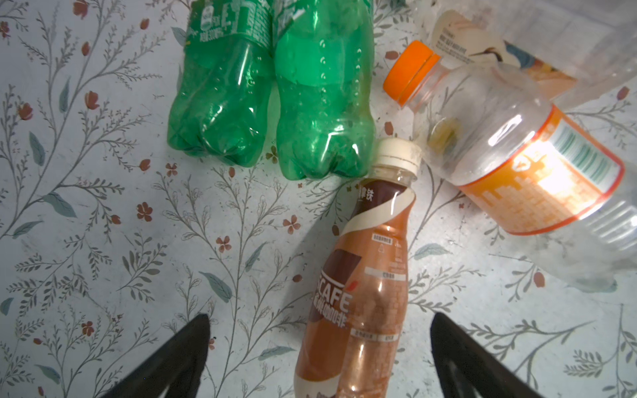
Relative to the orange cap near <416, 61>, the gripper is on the left.
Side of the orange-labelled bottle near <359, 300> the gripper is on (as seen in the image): left
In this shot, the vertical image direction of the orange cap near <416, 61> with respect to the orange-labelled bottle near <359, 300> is up.
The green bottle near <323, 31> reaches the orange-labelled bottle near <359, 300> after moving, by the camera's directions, 0.020 m to the right, 0.134 m down and 0.007 m forward.
